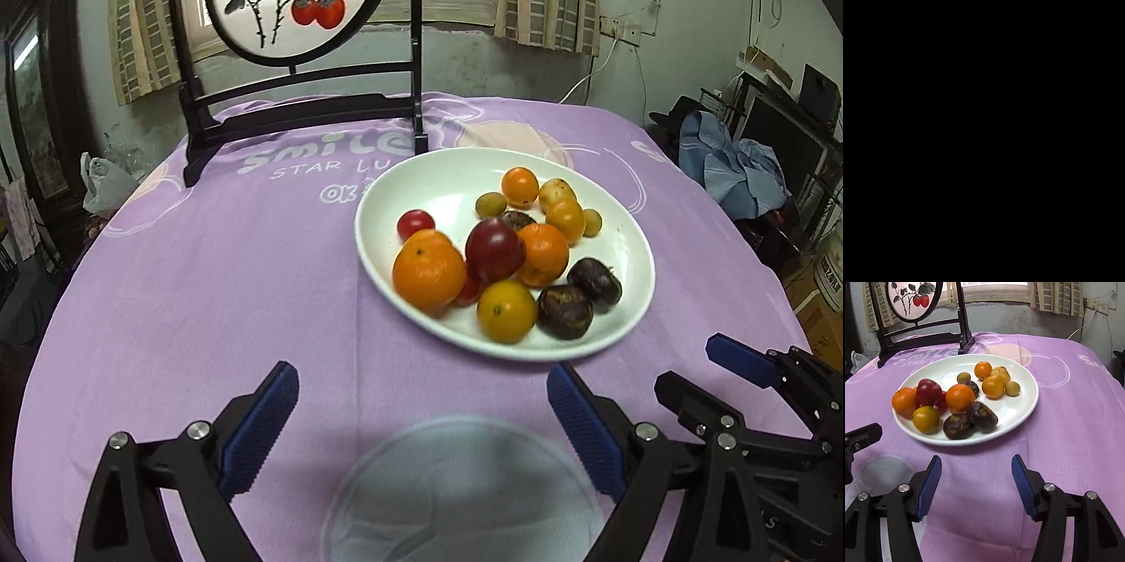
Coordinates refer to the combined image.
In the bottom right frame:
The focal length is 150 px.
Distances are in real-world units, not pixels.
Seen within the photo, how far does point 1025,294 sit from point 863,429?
1.080 metres

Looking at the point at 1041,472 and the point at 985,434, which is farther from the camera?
the point at 985,434

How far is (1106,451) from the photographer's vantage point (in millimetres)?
170

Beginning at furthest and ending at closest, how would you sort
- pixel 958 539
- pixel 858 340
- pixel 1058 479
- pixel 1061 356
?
pixel 858 340
pixel 1061 356
pixel 1058 479
pixel 958 539

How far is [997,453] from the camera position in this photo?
0.634ft

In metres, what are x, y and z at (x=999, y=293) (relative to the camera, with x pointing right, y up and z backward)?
(0.111, 0.841, -0.730)

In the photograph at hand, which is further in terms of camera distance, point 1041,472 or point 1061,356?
point 1061,356

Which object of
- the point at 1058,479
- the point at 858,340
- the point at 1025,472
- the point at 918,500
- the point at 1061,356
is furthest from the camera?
the point at 858,340

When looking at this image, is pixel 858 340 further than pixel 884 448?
Yes

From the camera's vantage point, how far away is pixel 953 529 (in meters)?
0.129

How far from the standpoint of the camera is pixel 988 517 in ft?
0.456

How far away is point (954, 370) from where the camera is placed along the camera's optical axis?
331mm

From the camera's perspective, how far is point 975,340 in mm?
485

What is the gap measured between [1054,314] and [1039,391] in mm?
894

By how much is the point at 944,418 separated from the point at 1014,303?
0.968 meters

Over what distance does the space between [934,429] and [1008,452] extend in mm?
106

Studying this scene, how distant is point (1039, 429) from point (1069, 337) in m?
0.981

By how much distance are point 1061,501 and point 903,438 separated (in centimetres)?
22.9

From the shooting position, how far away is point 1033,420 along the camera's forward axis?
22.4cm

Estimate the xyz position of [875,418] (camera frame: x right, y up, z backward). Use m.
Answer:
(-0.224, 0.006, -0.251)

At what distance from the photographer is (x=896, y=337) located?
1010 millimetres

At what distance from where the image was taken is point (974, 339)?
0.487 meters

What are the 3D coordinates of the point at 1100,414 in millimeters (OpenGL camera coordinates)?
(211, 13, -216)
